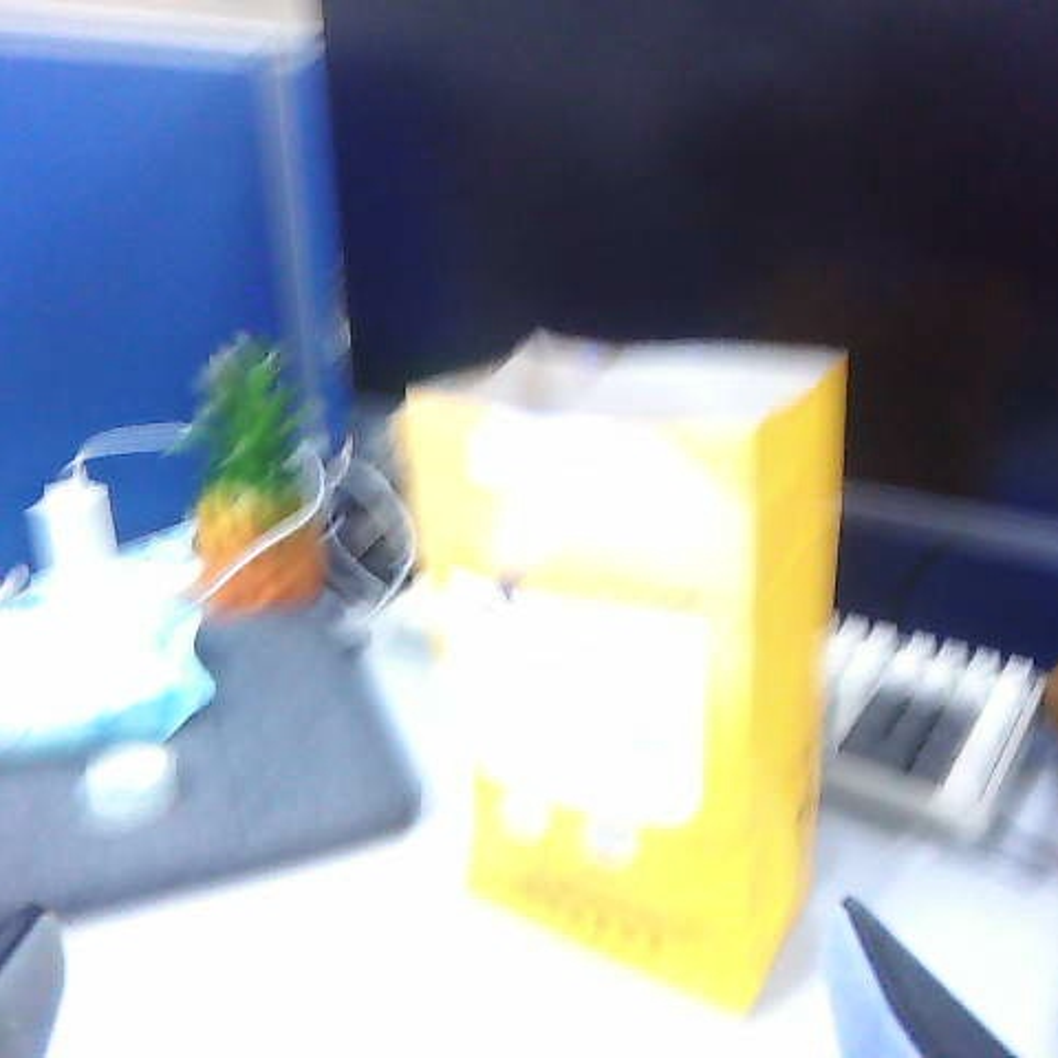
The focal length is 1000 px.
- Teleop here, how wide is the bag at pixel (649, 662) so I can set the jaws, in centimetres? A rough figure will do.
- around 17 centimetres
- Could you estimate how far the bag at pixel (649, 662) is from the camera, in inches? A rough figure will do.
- around 15 inches
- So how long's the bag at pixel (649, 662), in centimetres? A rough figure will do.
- around 28 centimetres
